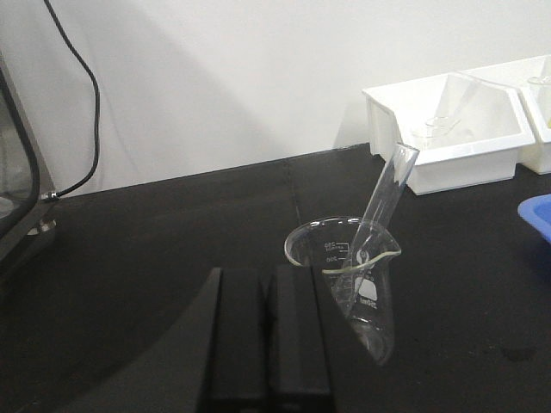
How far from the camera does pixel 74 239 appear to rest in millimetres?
632

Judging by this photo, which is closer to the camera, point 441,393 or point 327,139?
point 441,393

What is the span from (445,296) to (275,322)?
0.334 metres

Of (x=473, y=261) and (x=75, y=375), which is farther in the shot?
(x=473, y=261)

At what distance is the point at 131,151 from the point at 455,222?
57.2cm

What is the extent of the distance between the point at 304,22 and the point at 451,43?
261 mm

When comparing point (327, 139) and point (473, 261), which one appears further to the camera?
point (327, 139)

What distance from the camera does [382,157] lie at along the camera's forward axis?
27.76 inches

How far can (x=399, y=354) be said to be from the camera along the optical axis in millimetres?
327

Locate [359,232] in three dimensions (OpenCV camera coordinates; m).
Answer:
(0.069, 0.032, 0.321)

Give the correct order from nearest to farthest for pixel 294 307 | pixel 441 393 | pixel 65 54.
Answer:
pixel 294 307 → pixel 441 393 → pixel 65 54

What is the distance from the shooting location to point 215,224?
59.5 centimetres

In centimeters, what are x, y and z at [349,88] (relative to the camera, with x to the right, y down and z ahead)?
(14.6, -18.5, 76.6)

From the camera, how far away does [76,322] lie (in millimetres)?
440

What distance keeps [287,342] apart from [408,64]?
2.494 feet

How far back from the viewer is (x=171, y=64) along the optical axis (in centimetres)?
73.9

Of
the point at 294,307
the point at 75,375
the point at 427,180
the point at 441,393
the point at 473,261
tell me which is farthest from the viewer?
the point at 427,180

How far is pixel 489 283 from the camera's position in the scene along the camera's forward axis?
0.382 m

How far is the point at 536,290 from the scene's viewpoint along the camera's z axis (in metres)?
0.364

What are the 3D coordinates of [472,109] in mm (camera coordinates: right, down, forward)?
(298, -119, 623)

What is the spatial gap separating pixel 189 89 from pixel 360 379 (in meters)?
0.733

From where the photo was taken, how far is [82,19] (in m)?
0.706

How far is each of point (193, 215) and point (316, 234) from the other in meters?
0.331
